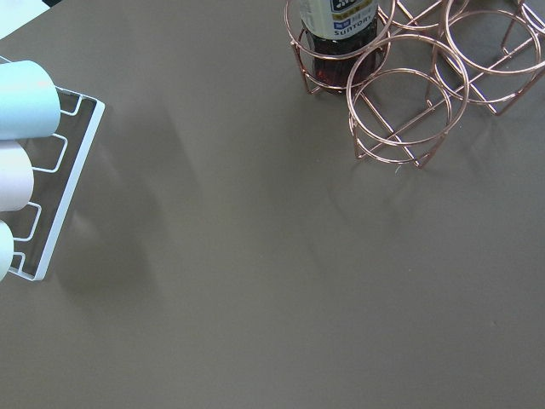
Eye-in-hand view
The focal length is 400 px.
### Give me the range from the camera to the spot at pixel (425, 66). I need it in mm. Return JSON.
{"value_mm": 410}

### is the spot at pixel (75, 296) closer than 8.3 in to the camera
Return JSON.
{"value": false}

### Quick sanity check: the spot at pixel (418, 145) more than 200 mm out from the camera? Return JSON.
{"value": true}

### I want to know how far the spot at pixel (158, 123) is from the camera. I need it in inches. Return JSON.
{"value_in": 18.4}

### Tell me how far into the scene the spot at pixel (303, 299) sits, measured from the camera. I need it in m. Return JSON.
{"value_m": 0.409}

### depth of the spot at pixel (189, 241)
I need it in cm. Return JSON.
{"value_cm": 44.3}

